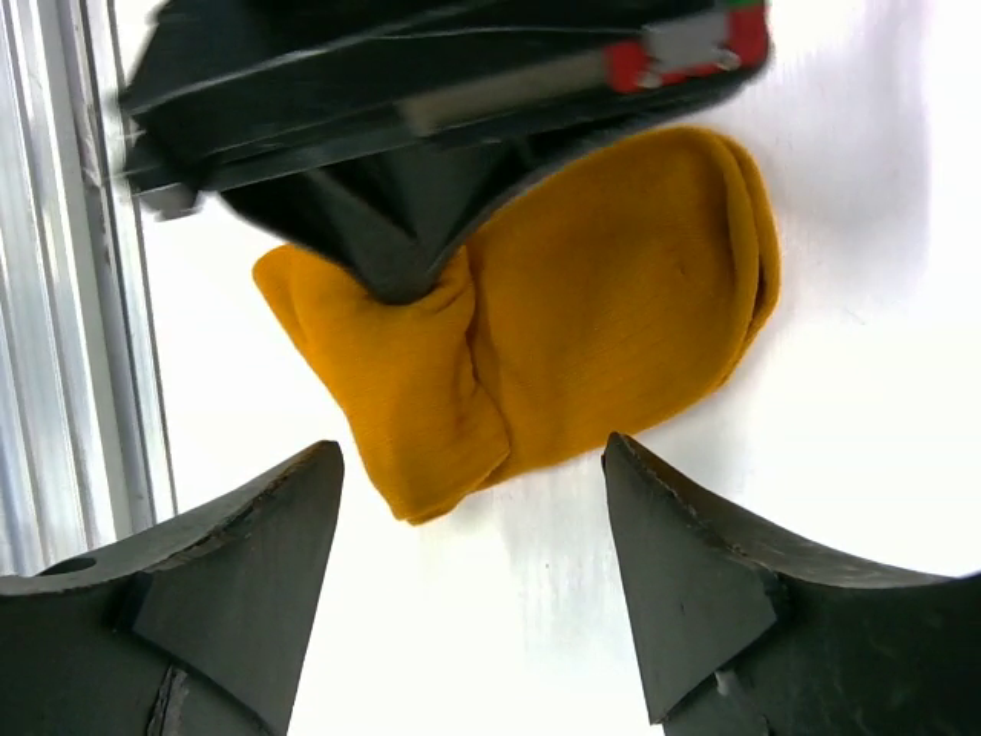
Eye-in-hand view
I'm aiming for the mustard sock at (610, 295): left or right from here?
right

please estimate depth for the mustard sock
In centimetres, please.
18.2 cm

